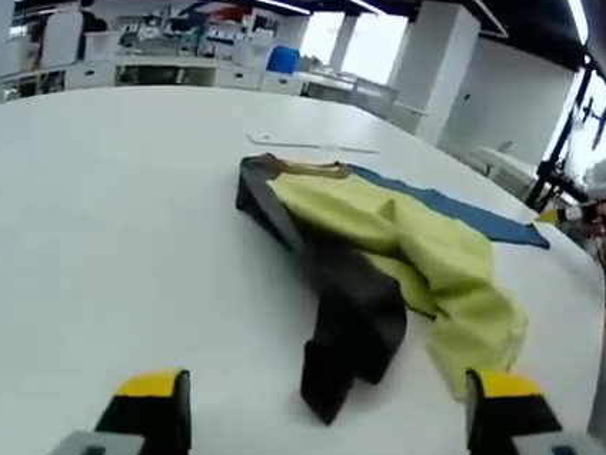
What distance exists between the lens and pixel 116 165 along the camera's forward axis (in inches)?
12.77

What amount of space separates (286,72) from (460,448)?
2892mm

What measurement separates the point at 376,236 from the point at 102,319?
0.222 metres

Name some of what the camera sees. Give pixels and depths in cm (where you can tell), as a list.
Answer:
- flat blue template (483, 216): 48.4 cm
- thin pale strip (312, 143): 56.5 cm
- white table (40, 241)

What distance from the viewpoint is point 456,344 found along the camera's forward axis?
18.0 centimetres

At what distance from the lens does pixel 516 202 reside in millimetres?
701

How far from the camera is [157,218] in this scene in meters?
0.257

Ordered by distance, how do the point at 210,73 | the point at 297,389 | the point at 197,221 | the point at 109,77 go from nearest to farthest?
the point at 297,389, the point at 197,221, the point at 109,77, the point at 210,73

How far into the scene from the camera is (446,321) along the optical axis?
0.628 ft

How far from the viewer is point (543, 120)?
3.516m

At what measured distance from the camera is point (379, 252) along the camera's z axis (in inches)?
10.28

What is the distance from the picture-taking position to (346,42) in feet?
19.421

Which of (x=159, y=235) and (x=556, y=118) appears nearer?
(x=159, y=235)

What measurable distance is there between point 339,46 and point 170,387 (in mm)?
7403

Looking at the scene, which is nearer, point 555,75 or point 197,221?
point 197,221

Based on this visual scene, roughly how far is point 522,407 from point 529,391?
0.012 metres

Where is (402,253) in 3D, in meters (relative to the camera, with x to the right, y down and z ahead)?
(0.087, 0.023, 0.255)

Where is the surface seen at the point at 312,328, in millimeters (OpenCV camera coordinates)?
(6, 67, 195)
